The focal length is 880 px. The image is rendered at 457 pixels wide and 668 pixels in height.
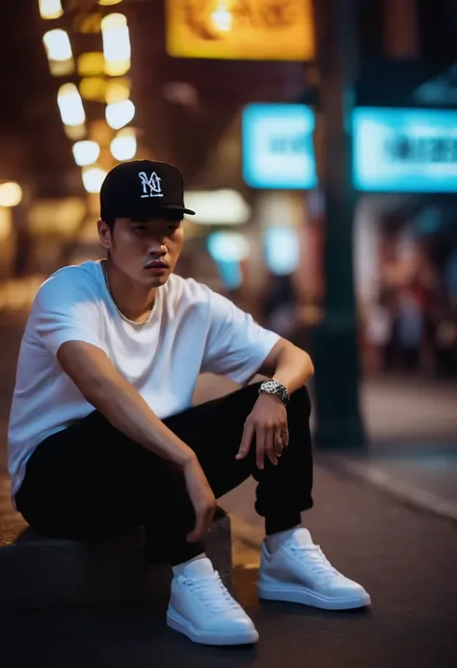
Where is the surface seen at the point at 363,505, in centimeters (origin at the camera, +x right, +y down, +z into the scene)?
(77, 97, 498)

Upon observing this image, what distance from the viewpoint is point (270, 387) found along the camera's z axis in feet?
9.47

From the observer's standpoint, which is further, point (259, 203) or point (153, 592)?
point (259, 203)

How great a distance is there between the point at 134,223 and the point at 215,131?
45.9ft

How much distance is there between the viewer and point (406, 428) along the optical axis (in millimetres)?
8273

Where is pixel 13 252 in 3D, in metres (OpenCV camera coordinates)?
(-4.73, -1.80, 19.31)

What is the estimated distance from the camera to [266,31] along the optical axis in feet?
23.6

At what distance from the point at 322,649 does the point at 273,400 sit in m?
0.77

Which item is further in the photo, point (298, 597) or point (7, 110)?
point (7, 110)

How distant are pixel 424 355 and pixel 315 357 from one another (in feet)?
24.8

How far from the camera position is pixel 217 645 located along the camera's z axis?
2.62 metres

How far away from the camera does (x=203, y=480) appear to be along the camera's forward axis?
8.66 ft

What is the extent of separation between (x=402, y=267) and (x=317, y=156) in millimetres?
11206

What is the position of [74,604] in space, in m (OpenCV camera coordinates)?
(-0.53, 0.93, 3.02)

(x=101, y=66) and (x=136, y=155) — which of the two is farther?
(x=136, y=155)

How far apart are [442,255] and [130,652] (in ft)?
49.1

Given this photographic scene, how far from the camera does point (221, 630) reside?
8.54 feet

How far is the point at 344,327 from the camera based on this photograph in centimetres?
707

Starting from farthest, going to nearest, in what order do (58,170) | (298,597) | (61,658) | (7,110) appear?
(58,170), (7,110), (298,597), (61,658)

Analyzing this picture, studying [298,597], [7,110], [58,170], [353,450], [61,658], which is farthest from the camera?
[58,170]

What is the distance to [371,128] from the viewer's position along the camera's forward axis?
7.24 meters

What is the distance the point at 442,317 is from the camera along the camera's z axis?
1445 centimetres

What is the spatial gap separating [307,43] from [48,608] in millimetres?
5619
